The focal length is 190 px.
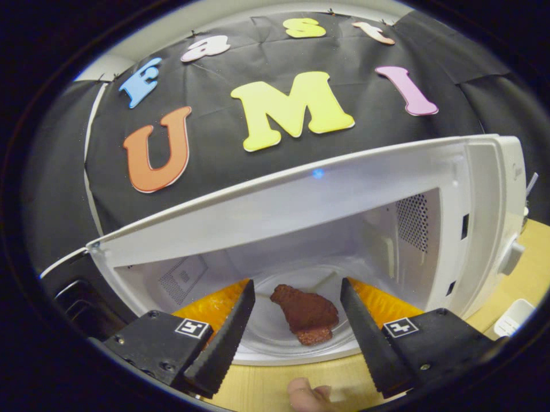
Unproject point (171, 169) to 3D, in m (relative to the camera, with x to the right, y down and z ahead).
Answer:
(-0.335, -0.134, 0.510)

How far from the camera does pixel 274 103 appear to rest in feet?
1.628

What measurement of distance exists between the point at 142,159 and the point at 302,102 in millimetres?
571

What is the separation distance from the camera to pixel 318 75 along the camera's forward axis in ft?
1.535

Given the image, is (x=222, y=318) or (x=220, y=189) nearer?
(x=222, y=318)

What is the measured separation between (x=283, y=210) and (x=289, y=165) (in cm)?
43.9

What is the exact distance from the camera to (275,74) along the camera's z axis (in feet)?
1.582

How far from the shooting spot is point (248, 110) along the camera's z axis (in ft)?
1.655

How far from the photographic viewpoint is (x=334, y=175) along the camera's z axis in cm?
8.4

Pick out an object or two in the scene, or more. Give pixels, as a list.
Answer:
- glass turntable [266, 341]
- white tray [515, 318]
- food [306, 313]

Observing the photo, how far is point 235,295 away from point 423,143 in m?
0.170

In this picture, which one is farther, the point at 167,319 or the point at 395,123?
the point at 395,123

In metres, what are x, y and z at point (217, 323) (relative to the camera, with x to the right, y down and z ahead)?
(-0.034, 0.073, 0.078)

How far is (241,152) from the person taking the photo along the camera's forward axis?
515 mm

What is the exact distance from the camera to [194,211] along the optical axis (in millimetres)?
93

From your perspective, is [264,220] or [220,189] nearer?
[264,220]

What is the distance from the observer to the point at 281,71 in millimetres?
478

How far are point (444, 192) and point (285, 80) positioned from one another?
0.625 metres
